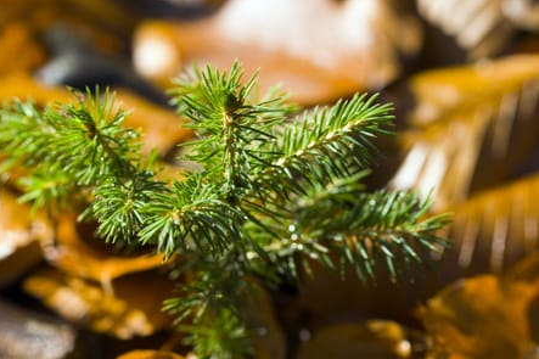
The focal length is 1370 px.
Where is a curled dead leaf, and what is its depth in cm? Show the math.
Pixel: (105, 303)
Edges: (23, 287), (170, 319)
Span in pixels = sqrt((170 - 23)**2 + (319 - 287)**2) = 150 px
Real span ~ 3.6 cm
Distance from the camera = focal length * real span / span in pixels = 1370 * 3.6 / 150 = 32.9 cm
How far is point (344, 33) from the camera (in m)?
0.413
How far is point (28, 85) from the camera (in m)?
0.405
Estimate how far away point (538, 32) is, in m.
0.427
